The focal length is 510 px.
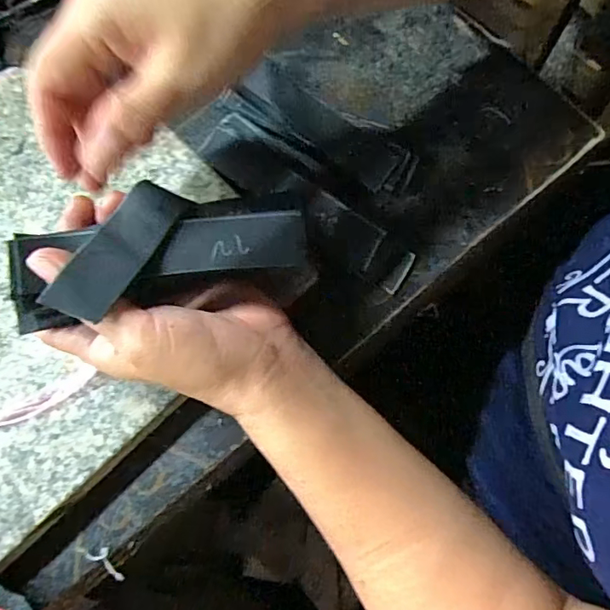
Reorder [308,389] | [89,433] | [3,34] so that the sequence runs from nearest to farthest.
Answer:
[308,389], [89,433], [3,34]

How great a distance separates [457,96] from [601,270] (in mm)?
143

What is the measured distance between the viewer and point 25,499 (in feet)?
0.876

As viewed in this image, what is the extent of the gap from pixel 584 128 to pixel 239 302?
9.49 inches

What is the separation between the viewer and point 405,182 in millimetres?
309

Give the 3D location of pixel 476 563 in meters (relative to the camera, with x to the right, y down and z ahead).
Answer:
(0.083, 0.125, 0.246)

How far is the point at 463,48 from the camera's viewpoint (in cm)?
34.2

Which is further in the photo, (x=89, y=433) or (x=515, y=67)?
(x=515, y=67)

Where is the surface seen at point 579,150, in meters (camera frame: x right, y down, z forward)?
(0.169, -0.095, 0.313)

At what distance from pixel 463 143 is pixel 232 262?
181 mm

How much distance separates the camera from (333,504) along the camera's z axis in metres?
0.245

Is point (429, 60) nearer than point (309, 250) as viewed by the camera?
No

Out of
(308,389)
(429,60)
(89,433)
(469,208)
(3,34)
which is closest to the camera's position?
(308,389)

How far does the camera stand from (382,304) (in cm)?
29.9

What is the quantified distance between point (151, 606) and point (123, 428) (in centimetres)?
33.7

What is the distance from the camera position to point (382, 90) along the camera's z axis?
0.340m

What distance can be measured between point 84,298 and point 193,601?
429 mm

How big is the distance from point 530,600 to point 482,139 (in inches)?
10.24

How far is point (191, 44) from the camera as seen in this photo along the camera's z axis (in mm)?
195

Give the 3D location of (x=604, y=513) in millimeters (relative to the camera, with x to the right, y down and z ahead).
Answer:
(122, 85, 207)

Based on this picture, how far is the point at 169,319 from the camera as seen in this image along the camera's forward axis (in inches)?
8.77

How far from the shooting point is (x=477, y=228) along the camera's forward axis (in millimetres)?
305

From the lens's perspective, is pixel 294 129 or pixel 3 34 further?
pixel 3 34
